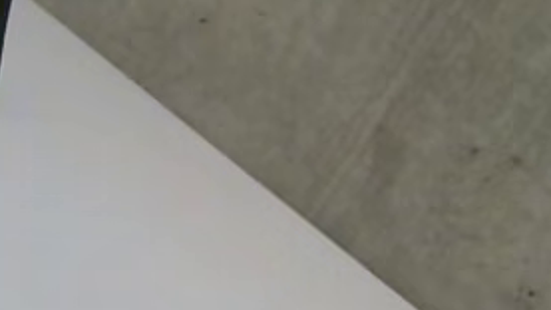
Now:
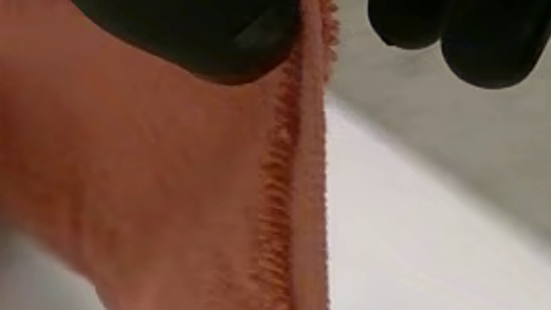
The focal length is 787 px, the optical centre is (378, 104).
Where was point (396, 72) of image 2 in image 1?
[517, 304]
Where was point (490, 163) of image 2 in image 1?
out of view
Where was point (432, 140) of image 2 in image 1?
out of view
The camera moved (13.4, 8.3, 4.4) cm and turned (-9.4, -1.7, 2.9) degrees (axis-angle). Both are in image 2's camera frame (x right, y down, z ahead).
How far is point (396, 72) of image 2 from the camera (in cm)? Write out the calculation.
In image 1: (517, 304)
Lens distortion: small
With the camera's turn undone = (517, 304) rotated by (9.4, 1.7, -2.9) degrees = (544, 164)
Parallax in x = 544 - 396 = 148 px
Pixels from centre = 544 - 378 = 166 px
Depth = (focal length * move right - pixels from centre * move ahead) / parallax = (787 * 13.4 - 166 * 4.4) / 148 = (10545.8 - 730.4) / 148 = 9815.4 / 148 = 66.3 cm
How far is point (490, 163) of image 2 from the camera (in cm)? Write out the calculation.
In image 1: out of view, so can't triangulate
Estimated depth ≈ 65.4 cm
